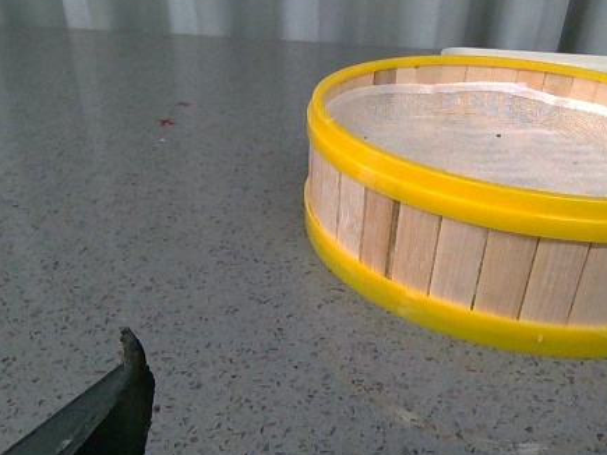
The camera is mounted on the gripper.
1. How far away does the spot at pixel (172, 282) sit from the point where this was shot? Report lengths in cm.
25.1
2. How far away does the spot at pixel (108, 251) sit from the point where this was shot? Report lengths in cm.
27.3
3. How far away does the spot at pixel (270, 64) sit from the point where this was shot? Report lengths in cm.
64.6
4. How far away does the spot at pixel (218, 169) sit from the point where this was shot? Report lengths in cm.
36.4
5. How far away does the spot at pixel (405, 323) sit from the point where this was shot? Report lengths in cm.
22.9
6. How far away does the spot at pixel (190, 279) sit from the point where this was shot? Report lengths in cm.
25.4
